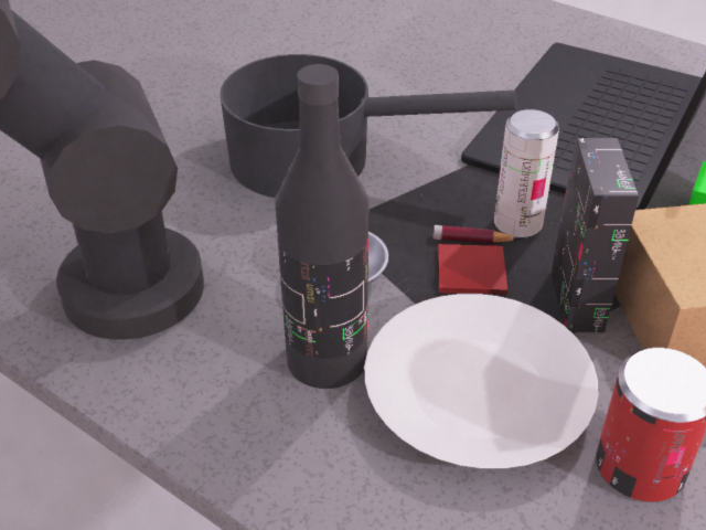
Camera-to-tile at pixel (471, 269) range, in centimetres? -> 94.6 centimetres.
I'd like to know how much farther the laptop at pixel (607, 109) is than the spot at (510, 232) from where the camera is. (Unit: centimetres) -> 18.3 centimetres.
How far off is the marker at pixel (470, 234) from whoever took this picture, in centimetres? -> 98.0 centimetres.
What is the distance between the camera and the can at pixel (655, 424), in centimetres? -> 68.0 centimetres.
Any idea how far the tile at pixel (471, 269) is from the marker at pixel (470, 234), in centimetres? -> 5.1 centimetres.
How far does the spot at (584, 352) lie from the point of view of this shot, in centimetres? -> 83.6 centimetres.
